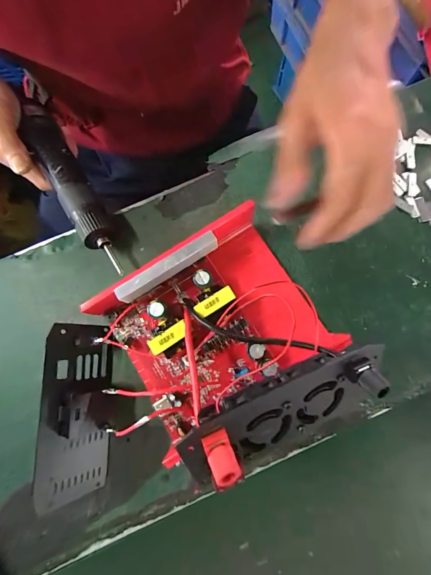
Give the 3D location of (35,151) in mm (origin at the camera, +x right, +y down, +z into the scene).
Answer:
(-182, -138, 285)

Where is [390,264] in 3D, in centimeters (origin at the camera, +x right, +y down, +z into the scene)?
(17.5, -2.4, 27.5)

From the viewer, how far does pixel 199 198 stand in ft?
0.955

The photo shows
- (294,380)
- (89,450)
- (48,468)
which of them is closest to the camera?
(294,380)

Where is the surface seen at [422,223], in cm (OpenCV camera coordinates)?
(21.1, -6.6, 27.9)

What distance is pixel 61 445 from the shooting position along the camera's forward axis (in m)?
0.229

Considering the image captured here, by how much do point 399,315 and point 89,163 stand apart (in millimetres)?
451

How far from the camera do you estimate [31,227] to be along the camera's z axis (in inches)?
38.25

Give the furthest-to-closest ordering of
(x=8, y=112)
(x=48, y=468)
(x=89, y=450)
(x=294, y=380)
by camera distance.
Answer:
(x=8, y=112)
(x=89, y=450)
(x=48, y=468)
(x=294, y=380)

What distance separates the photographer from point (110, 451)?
257 mm

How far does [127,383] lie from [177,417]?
0.057 m

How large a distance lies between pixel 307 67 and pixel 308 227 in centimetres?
11.3

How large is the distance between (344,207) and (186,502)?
277mm

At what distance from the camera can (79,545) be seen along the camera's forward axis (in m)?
0.246

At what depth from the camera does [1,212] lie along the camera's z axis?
897 millimetres

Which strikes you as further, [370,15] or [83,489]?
[83,489]

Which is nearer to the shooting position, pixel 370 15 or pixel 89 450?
pixel 370 15

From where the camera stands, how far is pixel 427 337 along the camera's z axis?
0.261m

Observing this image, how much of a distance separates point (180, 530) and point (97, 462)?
0.757ft

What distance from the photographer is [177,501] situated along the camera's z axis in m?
0.250

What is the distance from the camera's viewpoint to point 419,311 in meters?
0.265

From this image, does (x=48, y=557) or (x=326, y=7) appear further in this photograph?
(x=48, y=557)

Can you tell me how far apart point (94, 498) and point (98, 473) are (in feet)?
0.083
